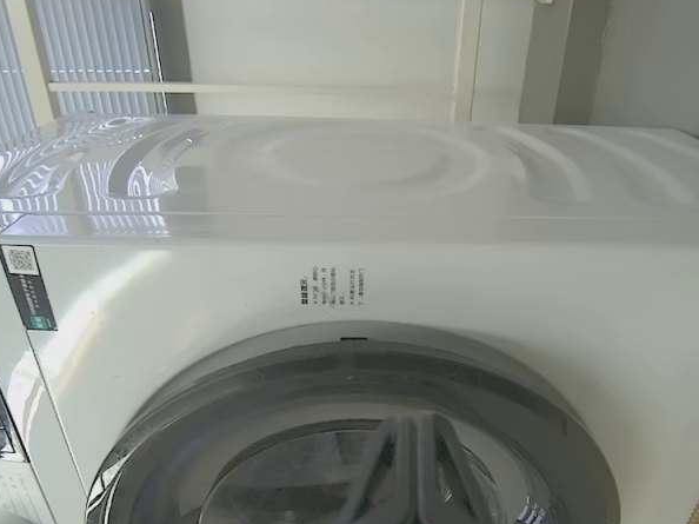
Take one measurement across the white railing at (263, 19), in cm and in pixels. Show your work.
Actual span ≈ 76.1 cm
Opposite edges: (8, 19), (480, 19)
Span in the image = 480 - 8 = 472 px
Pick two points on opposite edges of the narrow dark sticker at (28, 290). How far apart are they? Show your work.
Actual span ≈ 6.0 cm
Opposite edges: (15, 245), (40, 330)
Span in the image = √((40 - 15)² + (330 - 245)²) = 89 px
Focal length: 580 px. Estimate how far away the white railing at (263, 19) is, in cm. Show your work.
Distance = focal length · actual span / span in the image = 580 · 76.1 / 472 = 93.5 cm
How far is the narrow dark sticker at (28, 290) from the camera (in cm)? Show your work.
Distance = focal length · actual span / span in the image = 580 · 6.0 / 89 = 39.1 cm
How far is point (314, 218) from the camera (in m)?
0.399
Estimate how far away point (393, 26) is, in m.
1.010
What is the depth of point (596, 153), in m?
0.543
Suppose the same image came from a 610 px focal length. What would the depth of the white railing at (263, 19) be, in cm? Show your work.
Distance = focal length · actual span / span in the image = 610 · 76.1 / 472 = 98.3 cm
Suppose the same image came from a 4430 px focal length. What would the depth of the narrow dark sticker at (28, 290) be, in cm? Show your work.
Distance = focal length · actual span / span in the image = 4430 · 6.0 / 89 = 298.7 cm
